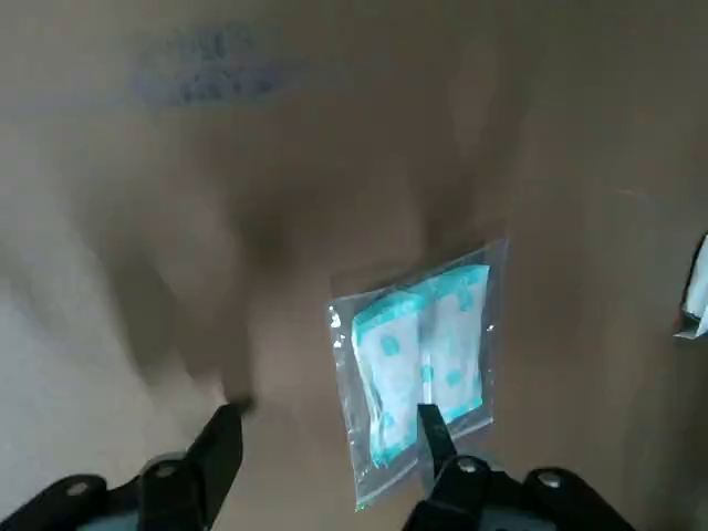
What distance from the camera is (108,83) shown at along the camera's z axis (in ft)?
0.348

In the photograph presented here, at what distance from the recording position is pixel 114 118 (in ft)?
0.358

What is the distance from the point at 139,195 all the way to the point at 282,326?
0.213ft

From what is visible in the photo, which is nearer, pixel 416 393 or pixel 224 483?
pixel 224 483

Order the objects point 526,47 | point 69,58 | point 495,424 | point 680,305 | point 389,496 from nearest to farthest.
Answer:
point 69,58 → point 526,47 → point 389,496 → point 495,424 → point 680,305

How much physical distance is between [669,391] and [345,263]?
0.353 m

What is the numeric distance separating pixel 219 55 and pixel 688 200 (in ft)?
0.934

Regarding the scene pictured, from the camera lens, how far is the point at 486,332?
0.699 ft

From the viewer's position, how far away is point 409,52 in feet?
0.463

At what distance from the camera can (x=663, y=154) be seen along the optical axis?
0.232 m

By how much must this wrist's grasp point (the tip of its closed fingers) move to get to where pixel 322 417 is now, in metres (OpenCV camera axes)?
(-0.005, 0.009, 0.025)

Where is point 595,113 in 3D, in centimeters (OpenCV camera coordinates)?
(11.0, -7.0, 19.4)

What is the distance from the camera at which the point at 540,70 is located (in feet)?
0.557

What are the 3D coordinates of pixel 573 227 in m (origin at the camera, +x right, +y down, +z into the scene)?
(0.111, -0.020, 0.217)

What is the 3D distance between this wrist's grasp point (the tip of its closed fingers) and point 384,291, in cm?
5.2

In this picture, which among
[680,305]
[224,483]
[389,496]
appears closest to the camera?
[224,483]

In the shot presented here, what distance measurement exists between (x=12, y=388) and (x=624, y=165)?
269mm

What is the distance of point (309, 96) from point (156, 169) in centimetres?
5.0

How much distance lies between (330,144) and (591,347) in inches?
8.80

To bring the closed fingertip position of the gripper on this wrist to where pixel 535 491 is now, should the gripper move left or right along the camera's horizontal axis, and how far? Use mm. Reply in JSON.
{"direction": "right", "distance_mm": 49}

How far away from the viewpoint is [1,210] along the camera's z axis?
0.105 m

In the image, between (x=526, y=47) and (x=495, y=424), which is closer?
(x=526, y=47)

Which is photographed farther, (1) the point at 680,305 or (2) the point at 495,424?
(1) the point at 680,305

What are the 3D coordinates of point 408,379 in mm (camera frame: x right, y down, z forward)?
(25, 52, 197)

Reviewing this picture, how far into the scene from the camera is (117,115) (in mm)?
109

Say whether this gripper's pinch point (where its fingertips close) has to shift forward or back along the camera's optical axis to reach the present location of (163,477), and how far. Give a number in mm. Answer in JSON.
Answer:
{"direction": "back", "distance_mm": 55}

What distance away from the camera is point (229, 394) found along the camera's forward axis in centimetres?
15.5
